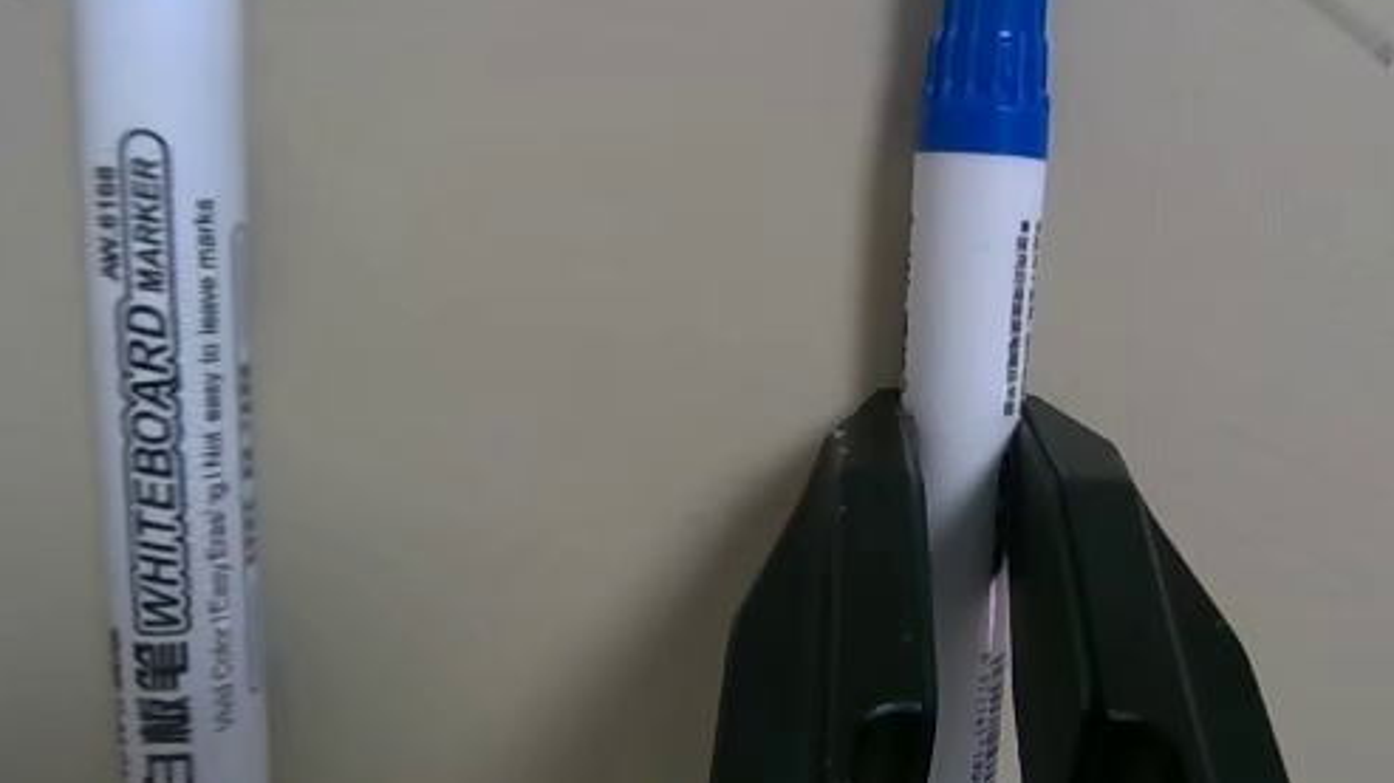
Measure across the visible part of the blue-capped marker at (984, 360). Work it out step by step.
Real size ≈ 1.2 cm
Endpoints: (909, 355), (1025, 363)
Size in the image = √((1025 - 909)² + (363 - 355)²) = 116 px
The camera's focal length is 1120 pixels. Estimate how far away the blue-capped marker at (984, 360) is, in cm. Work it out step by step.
Depth = focal length · real size / size in the image = 1120 · 1.2 / 116 = 11.6 cm
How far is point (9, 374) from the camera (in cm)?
11.8
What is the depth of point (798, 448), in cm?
12.9
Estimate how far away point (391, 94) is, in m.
0.12
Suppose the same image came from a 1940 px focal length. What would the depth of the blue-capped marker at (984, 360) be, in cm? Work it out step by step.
Depth = focal length · real size / size in the image = 1940 · 1.2 / 116 = 20.1 cm
